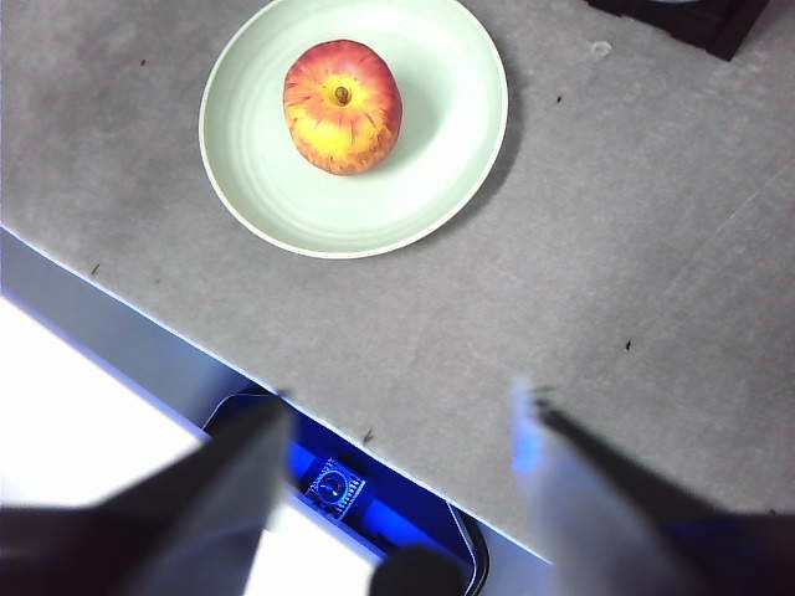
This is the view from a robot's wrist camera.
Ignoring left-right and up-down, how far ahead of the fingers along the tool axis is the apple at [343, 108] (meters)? 0.215 meters or so.
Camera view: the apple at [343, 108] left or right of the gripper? Hmm, left.
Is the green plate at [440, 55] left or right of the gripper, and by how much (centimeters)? Looks like 2.3 centimeters to the right.
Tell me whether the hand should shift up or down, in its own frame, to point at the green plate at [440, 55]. You'd move up.
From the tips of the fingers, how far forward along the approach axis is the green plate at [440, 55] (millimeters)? Around 299 millimeters to go.
